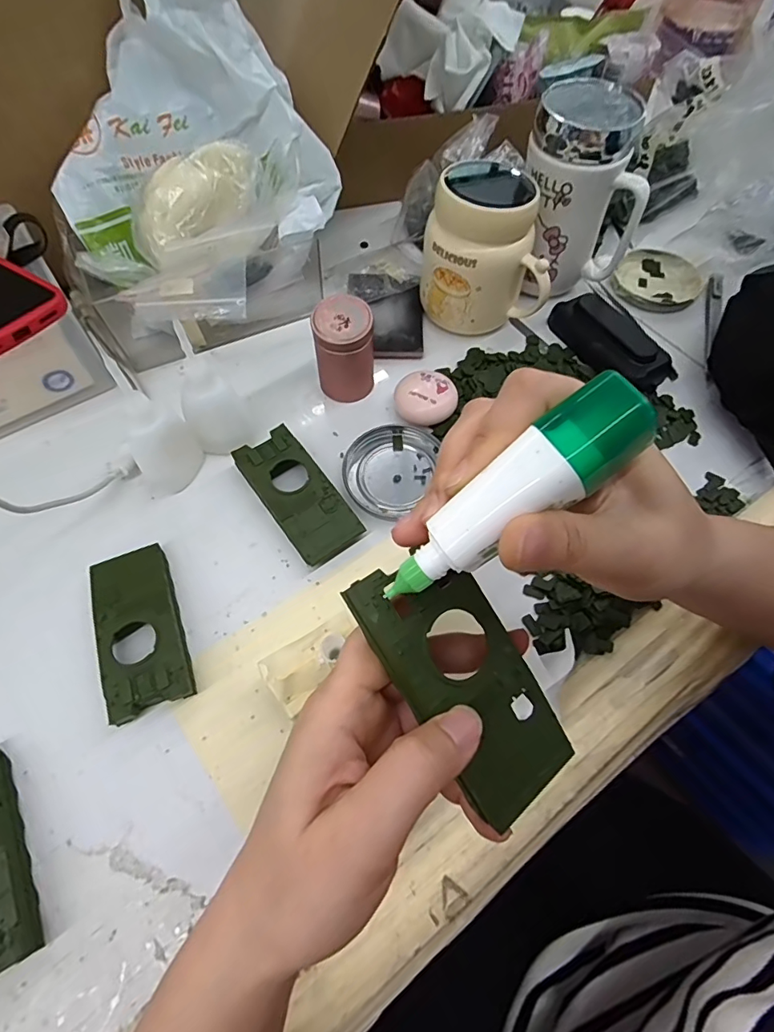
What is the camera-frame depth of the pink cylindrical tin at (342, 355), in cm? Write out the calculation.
Edges: (341, 293), (343, 403)
Physical size parallel to the image plane ≈ 8.3 cm
Apparent size = √((343 − 341)² + (403 − 293)²) = 110 px
Focal length ≈ 490 px
Distance = focal length × physical size / apparent size = 490 × 8.3 / 110 = 37.0 cm
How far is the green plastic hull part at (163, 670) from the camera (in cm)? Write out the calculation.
Edges: (121, 555), (152, 707)
Physical size parallel to the image plane ≈ 9.6 cm
Apparent size = √((152 − 121)² + (707 − 555)²) = 155 px
Distance = focal length × physical size / apparent size = 490 × 9.6 / 155 = 30.3 cm
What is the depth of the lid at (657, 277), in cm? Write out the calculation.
Edges: (610, 281), (705, 281)
Physical size parallel to the image plane ≈ 8.9 cm
Apparent size = 705 − 610 = 95 px
Distance = focal length × physical size / apparent size = 490 × 8.9 / 95 = 45.9 cm
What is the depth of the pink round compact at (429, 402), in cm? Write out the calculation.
Edges: (393, 399), (458, 399)
Physical size parallel to the image plane ≈ 5.1 cm
Apparent size = 458 − 393 = 65 px
Distance = focal length × physical size / apparent size = 490 × 5.1 / 65 = 38.4 cm
